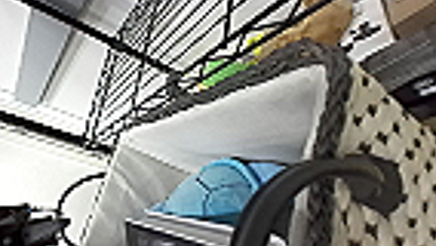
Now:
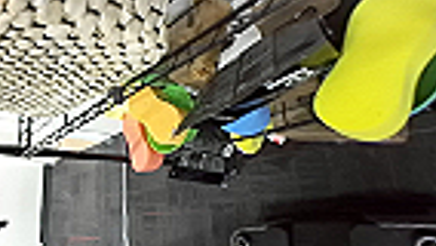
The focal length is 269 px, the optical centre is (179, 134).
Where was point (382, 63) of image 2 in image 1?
out of view
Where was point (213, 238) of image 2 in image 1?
out of view
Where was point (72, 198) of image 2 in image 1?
hidden
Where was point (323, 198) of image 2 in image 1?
out of view
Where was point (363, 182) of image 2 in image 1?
out of view
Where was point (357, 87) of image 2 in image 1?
out of view
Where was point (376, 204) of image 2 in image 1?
out of view
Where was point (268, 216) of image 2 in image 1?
out of view
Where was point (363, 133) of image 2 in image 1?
out of view
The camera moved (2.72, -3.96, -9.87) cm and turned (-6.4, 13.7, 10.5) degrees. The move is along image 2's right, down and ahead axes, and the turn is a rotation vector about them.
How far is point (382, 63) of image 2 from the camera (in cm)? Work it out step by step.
In image 1: out of view, so can't triangulate
Depth ~ 35.7 cm
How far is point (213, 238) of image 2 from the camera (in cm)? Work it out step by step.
In image 1: out of view, so can't triangulate
Depth ~ 143.6 cm
